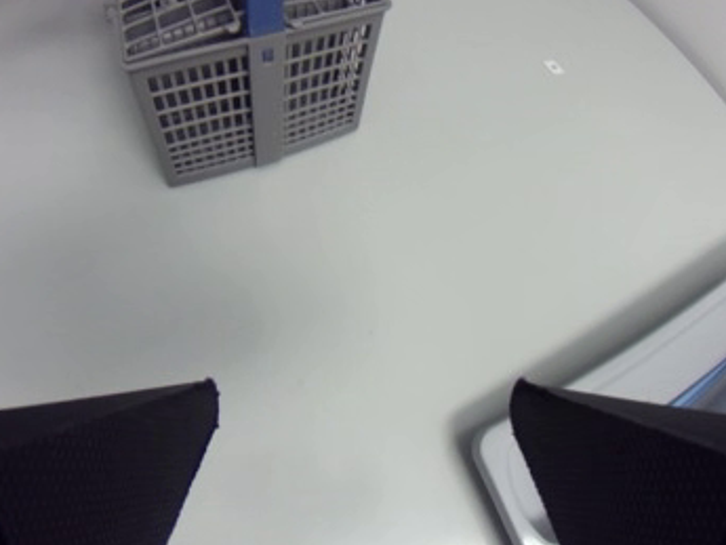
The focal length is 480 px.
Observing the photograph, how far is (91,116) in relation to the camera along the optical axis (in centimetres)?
32.2

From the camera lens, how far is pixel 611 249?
33.5cm

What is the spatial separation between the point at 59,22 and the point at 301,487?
1.568ft

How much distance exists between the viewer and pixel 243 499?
0.24 metres

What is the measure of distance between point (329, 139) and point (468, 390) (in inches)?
7.66

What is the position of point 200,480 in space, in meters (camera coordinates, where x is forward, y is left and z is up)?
(0.238, 0.090, -0.116)

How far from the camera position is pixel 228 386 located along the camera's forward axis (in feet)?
0.86

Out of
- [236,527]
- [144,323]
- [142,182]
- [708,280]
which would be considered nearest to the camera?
[236,527]

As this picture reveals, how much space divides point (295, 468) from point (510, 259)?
19.4 centimetres

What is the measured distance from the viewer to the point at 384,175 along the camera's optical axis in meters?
0.33

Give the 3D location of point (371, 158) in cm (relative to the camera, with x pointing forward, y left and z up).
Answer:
(33.5, -0.6, 8.1)

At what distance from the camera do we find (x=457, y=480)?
0.26 m

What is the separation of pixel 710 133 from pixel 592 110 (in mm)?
181

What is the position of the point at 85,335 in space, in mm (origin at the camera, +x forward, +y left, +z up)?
(259, 172, -39)

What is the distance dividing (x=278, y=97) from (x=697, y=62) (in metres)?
0.58

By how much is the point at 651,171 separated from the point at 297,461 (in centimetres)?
38.3

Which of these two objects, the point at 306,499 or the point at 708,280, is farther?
the point at 708,280

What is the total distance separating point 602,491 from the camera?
0.228ft

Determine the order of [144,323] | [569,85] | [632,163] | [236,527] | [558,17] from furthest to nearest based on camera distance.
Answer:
1. [558,17]
2. [569,85]
3. [632,163]
4. [144,323]
5. [236,527]

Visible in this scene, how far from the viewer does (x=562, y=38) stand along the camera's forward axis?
0.44 metres

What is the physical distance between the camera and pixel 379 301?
29.4cm

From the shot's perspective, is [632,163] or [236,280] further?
[632,163]

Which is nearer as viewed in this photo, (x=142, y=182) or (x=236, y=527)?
(x=236, y=527)
